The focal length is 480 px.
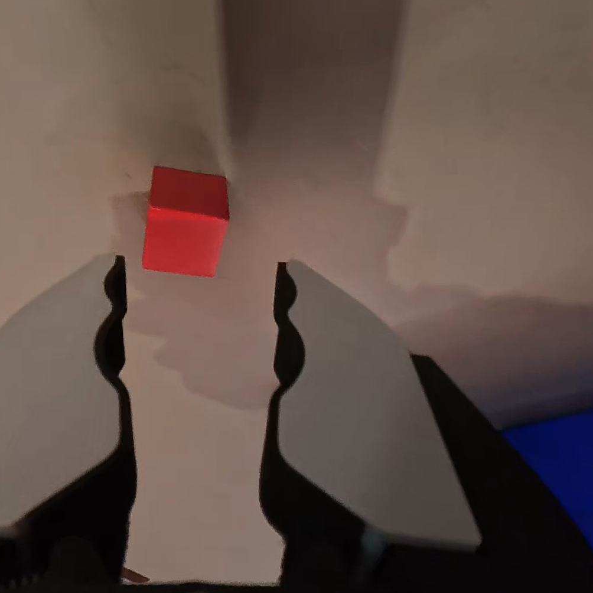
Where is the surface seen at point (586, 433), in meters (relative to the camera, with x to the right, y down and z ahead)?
(0.148, 0.074, 0.291)

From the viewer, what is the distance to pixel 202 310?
0.205 m

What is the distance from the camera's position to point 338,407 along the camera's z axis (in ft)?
0.273

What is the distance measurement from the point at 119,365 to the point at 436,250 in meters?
0.140

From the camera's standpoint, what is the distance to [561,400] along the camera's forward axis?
0.967 ft

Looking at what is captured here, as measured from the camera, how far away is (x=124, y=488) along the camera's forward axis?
7.0cm

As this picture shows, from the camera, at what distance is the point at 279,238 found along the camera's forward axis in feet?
0.604

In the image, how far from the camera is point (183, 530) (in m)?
0.374

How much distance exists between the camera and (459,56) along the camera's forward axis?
15.0 cm

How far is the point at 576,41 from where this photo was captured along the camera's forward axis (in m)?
0.153

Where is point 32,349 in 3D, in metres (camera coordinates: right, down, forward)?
(-0.051, 0.010, 0.082)

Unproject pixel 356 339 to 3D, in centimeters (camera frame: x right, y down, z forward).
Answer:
(1.0, 0.9, 10.0)

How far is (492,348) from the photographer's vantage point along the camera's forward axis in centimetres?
25.2
